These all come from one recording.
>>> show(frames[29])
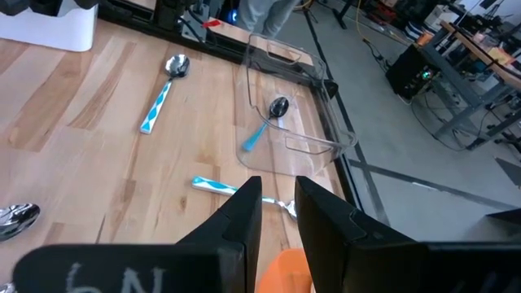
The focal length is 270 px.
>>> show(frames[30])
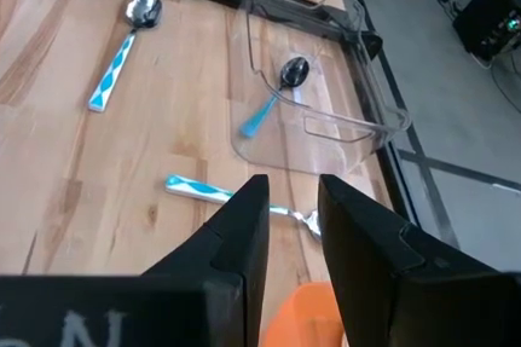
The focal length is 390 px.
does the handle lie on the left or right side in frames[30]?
left
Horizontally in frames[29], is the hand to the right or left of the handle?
right
